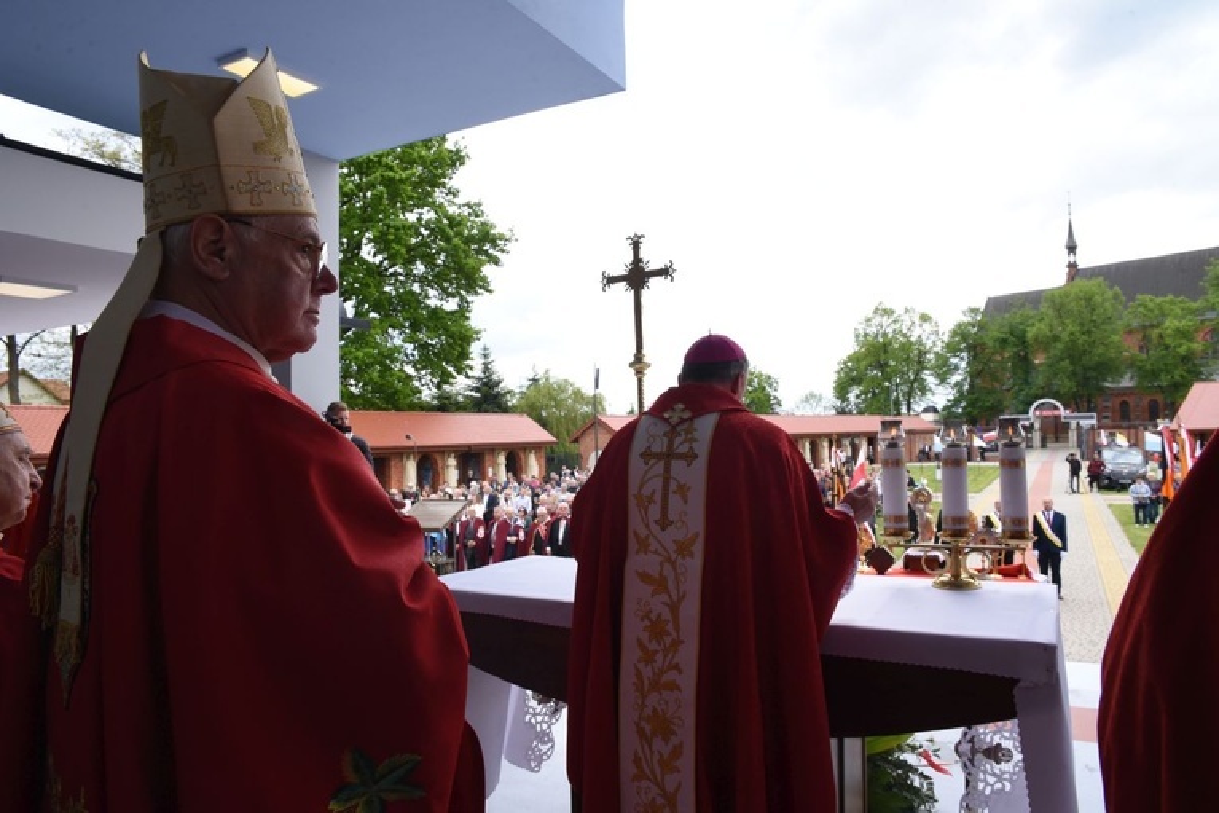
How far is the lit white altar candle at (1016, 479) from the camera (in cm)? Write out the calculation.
Endpoints: (1011, 419), (1016, 541)
Real span ~ 38.2 cm
Span in the image = sqrt((1016 - 1011)**2 + (541 - 419)**2) = 122 px
Focal length ~ 780 px
Depth = focal length * real span / span in the image = 780 * 38.2 / 122 = 244.2 cm
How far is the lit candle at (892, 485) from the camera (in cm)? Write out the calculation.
Endpoints: (891, 417), (896, 539)
Real span ~ 41.1 cm
Span in the image = sqrt((896 - 891)**2 + (539 - 417)**2) = 122 px
Depth = focal length * real span / span in the image = 780 * 41.1 / 122 = 262.8 cm
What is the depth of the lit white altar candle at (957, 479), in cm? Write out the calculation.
Endpoints: (952, 432), (951, 539)
Real span ~ 34.9 cm
Span in the image = sqrt((952 - 951)**2 + (539 - 432)**2) = 107 px
Depth = focal length * real span / span in the image = 780 * 34.9 / 107 = 254.4 cm
